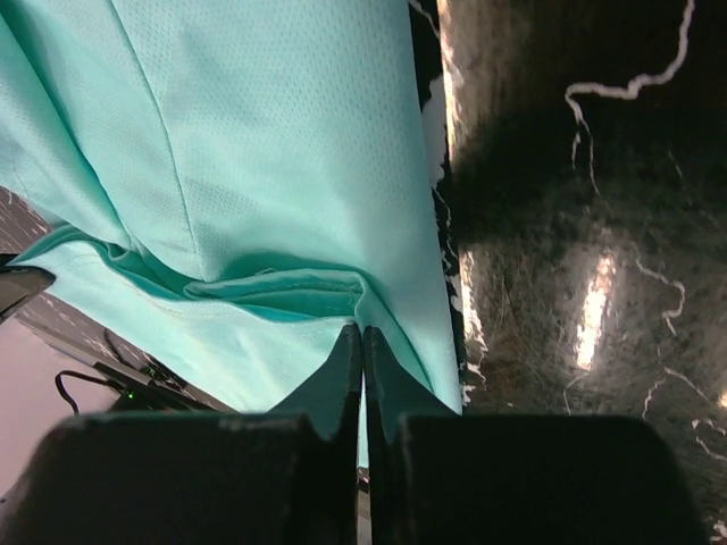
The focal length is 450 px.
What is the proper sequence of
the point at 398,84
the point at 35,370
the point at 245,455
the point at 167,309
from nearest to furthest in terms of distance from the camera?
the point at 245,455
the point at 398,84
the point at 167,309
the point at 35,370

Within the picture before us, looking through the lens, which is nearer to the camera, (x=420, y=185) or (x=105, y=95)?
(x=420, y=185)

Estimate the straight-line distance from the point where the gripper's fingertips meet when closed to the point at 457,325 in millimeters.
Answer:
33

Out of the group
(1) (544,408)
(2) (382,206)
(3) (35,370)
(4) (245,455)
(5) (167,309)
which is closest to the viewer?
(4) (245,455)

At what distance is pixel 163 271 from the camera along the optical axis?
19.6 cm

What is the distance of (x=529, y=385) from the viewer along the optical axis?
0.159 metres

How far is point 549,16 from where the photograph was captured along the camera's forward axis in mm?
74

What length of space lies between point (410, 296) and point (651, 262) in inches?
2.58

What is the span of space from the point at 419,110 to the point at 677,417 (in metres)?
0.121

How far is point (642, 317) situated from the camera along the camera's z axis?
0.112 m

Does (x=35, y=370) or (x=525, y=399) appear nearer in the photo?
(x=525, y=399)

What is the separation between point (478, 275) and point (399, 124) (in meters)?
0.052

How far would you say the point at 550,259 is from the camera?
113mm

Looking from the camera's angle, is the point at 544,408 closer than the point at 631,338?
No

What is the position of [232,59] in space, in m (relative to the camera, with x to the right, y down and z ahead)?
(-0.031, -0.050, 0.102)

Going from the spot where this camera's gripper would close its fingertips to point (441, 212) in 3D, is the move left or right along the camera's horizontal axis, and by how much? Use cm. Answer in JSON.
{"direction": "right", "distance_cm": 2.1}

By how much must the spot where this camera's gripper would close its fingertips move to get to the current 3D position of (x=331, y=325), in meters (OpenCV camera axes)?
(-0.011, -0.002, 0.010)

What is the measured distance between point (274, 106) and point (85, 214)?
12.3 cm

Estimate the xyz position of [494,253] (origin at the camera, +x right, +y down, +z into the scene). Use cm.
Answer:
(3.4, -0.6, 12.0)

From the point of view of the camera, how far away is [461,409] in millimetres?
193

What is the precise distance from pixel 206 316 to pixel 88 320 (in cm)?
33.5

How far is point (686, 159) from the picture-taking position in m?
0.081

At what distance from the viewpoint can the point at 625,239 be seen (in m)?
0.098

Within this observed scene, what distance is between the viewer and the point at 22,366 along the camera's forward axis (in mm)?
764

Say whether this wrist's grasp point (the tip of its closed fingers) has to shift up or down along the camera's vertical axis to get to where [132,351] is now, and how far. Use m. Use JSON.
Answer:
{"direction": "down", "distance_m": 0.059}

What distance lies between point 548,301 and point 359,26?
85 mm

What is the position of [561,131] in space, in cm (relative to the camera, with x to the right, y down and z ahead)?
(3.8, -2.9, 8.7)
